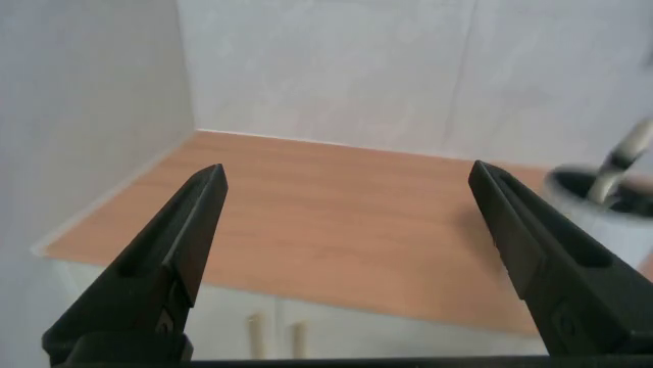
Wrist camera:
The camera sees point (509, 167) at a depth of 93.6 cm.
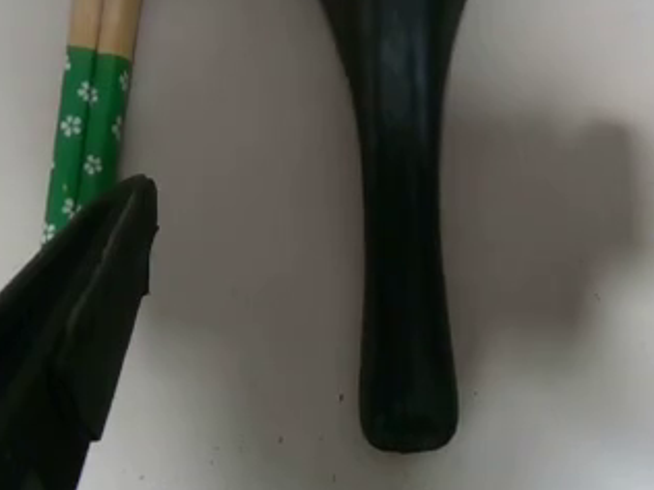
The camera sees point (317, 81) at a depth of 16.4 cm.
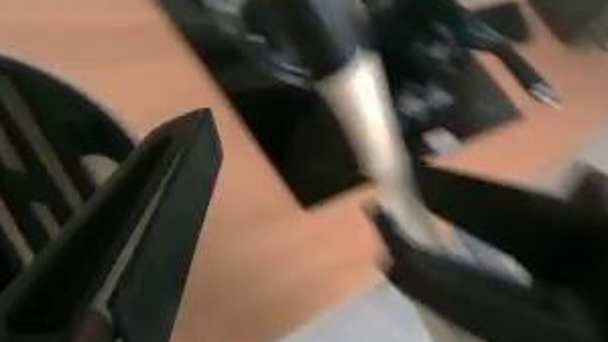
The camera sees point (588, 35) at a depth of 175.5 cm.
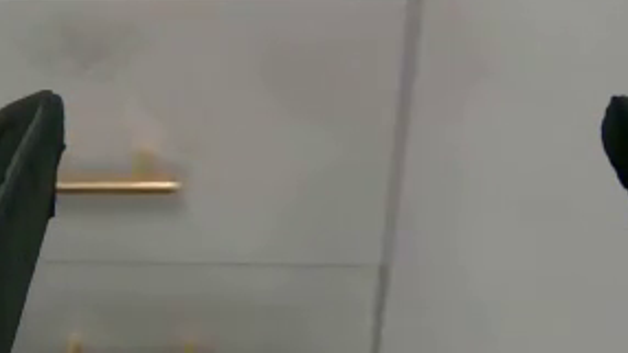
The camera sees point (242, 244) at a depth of 56.0 cm.
